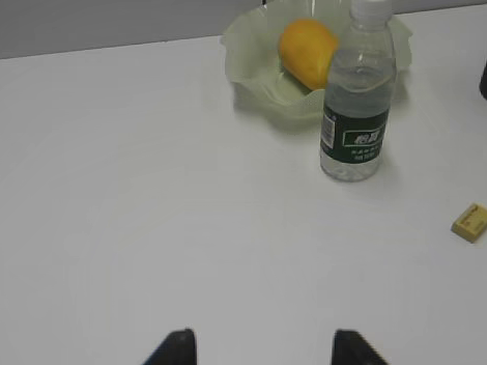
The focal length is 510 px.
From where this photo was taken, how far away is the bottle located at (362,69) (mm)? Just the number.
415
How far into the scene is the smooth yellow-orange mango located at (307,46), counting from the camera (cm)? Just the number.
56.3
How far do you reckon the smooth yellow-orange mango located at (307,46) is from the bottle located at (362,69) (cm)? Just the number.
16.8
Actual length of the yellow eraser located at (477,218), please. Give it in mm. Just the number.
35
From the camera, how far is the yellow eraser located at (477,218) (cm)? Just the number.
44.5
